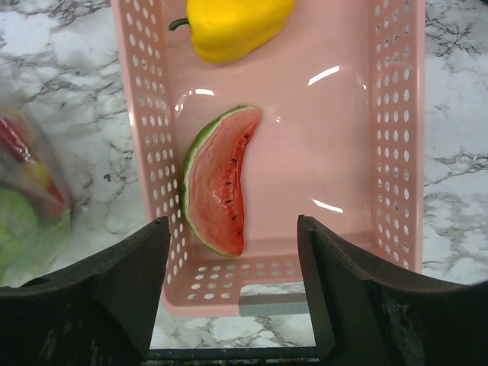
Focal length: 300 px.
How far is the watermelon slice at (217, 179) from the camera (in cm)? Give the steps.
True size: about 12.9 cm
Endpoints: (208, 247), (227, 111)
Size in pixels = sqrt((227 - 208)^2 + (247 - 111)^2) = 137 px
Distance = focal length * true size / size in pixels = 300 * 12.9 / 137 = 28.2 cm
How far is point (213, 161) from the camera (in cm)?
27.3
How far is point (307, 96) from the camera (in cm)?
28.6
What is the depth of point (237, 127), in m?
0.28
